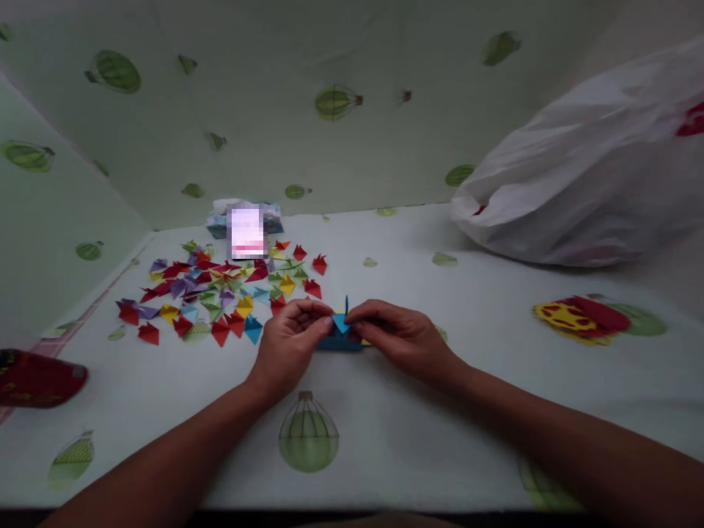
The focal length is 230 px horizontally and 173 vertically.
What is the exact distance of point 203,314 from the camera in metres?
0.338

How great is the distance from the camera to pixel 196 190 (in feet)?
1.585

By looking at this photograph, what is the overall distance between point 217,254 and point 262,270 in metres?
0.155

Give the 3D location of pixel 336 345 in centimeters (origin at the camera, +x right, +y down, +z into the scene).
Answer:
(-2.2, 14.2, 29.7)

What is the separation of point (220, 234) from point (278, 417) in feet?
1.596

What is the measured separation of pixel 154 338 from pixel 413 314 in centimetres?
37.9

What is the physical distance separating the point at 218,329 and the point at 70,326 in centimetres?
28.9

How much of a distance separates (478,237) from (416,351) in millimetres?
354

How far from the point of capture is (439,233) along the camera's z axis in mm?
567

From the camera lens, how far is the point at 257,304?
362mm

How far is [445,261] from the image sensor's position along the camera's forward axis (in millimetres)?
475

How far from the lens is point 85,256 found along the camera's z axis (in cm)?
36.2

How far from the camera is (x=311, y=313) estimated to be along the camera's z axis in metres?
0.269

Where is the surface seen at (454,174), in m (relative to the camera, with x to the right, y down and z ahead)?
(0.222, -0.271, 0.598)

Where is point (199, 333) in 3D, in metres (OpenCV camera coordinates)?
(-0.237, 0.145, 0.309)

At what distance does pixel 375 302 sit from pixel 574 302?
1.084ft

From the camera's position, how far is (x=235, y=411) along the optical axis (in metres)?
0.182

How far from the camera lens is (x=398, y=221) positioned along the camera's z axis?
1.953ft
